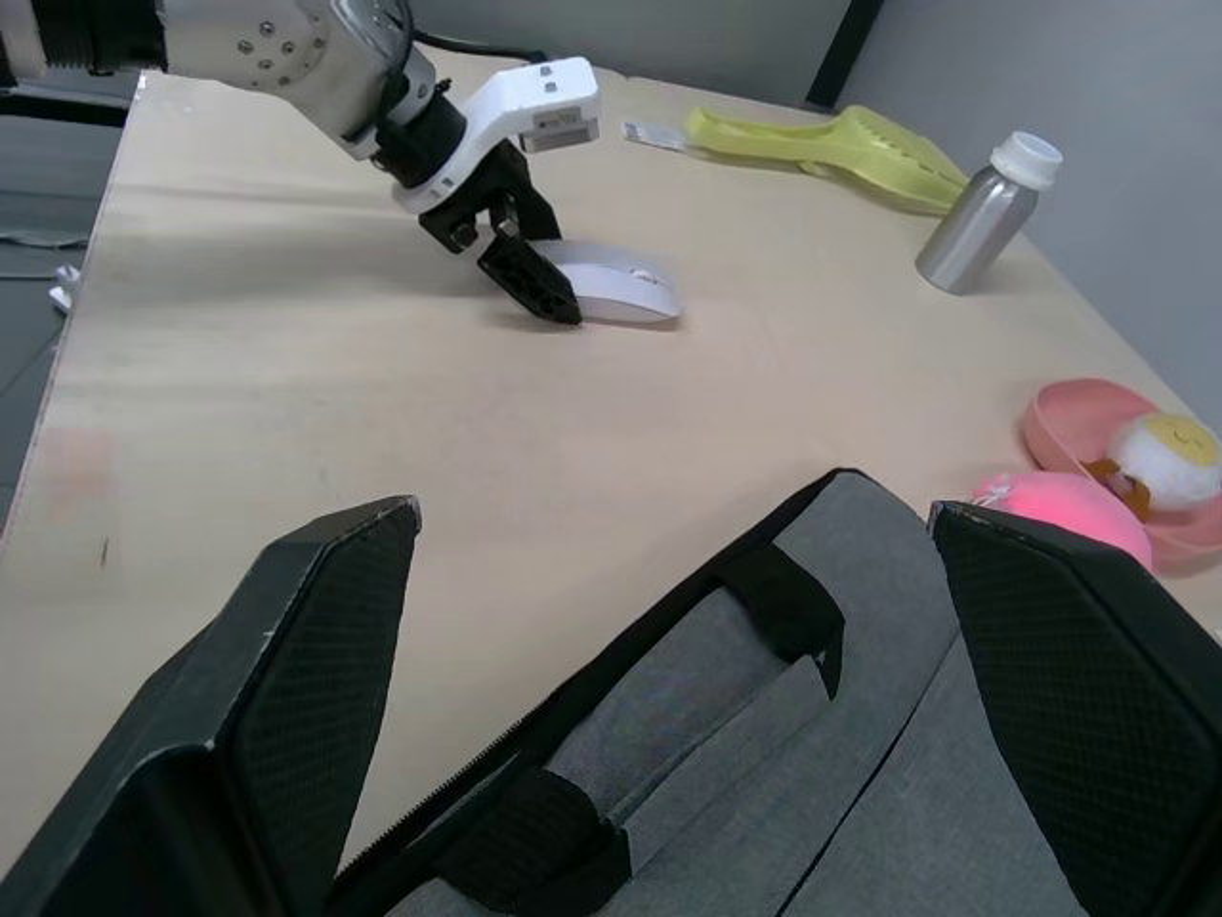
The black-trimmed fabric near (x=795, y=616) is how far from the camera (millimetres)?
284mm.
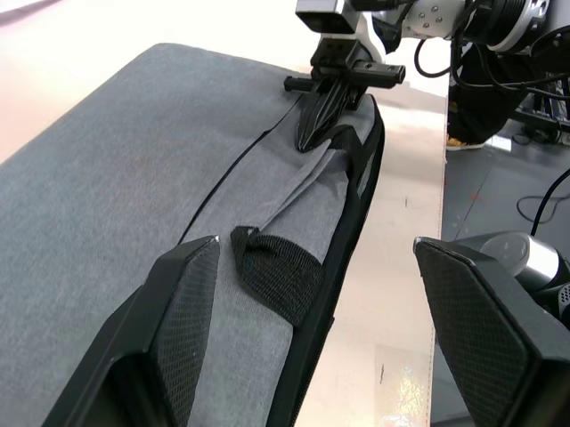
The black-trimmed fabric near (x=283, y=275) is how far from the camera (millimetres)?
208mm.
